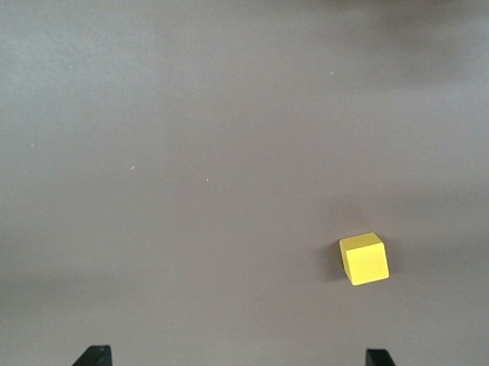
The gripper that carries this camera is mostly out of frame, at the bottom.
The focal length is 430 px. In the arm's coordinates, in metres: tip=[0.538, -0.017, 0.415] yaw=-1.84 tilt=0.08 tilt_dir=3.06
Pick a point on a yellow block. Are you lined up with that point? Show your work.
Yellow block: at (363, 251)
Going straight down, the gripper lands at: (255, 187)
Offset right in the image ≈ 0.137 m
Offset up in the image ≈ -0.078 m
Image right, in the arm's axes = (cos(yaw), sin(yaw)) = (cos(-1.84), sin(-1.84)) = (-0.266, -0.964)
Image up, in the arm's axes = (-sin(yaw), cos(yaw)) = (0.964, -0.266)
Move = offset right * image right + offset up * image up = 0.137 * (-0.266, -0.964) + (-0.078) * (0.964, -0.266) = (-0.112, -0.111) m
New position = tip + move = (0.538, -0.017) + (-0.112, -0.111) = (0.426, -0.128) m
Distance to move = sqrt((-0.112)^2 + (-0.111)^2) = 0.158 m
Lined up (within 0.02 m)? 0.158 >= 0.02, so no
